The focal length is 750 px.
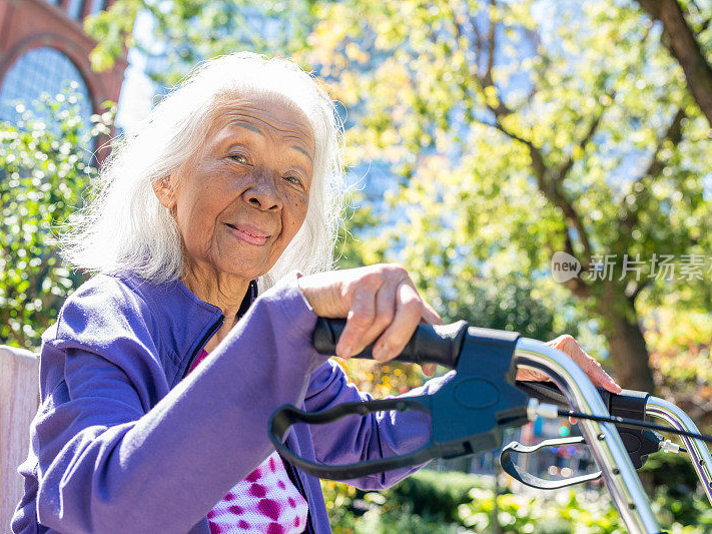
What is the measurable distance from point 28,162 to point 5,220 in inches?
14.7

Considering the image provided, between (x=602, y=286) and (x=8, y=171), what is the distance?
6.43 metres

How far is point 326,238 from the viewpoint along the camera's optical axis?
200cm

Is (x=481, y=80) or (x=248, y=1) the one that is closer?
(x=481, y=80)

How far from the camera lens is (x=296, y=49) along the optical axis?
1058cm

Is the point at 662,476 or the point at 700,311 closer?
the point at 700,311

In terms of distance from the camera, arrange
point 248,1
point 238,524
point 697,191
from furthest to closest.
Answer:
point 248,1
point 697,191
point 238,524

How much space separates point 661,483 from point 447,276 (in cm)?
753

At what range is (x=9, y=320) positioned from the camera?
12.4 feet

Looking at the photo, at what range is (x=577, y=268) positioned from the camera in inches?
343

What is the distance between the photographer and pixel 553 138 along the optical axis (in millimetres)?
9252

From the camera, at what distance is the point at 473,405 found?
831 millimetres

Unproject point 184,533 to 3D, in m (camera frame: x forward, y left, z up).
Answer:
(0.97, 0.22, -0.35)

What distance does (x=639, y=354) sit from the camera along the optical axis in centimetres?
860

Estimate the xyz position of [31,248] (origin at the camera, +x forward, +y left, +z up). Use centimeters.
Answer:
(366, 157, 9)

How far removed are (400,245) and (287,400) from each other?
989cm

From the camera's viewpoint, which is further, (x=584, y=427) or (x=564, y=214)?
(x=564, y=214)

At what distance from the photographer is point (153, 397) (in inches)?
48.0

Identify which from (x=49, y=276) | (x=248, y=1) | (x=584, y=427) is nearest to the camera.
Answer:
(x=584, y=427)

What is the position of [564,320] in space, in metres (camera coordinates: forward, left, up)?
(9.79, -2.75, -0.70)

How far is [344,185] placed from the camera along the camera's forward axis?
6.90ft

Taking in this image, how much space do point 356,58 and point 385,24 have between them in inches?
61.3

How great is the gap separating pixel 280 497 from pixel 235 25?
463 inches
